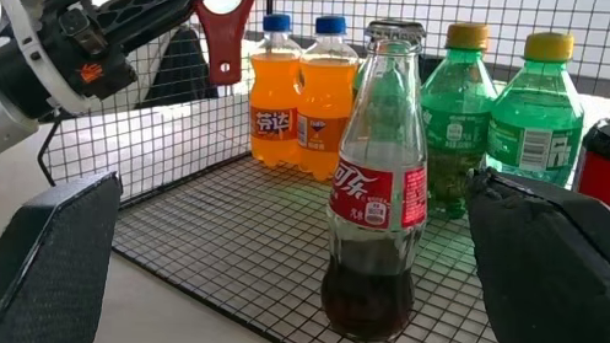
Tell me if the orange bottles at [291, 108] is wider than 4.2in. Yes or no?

No.

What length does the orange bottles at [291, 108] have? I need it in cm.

Approximately 15.7cm.

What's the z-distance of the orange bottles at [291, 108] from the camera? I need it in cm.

Approximately 49.9cm.

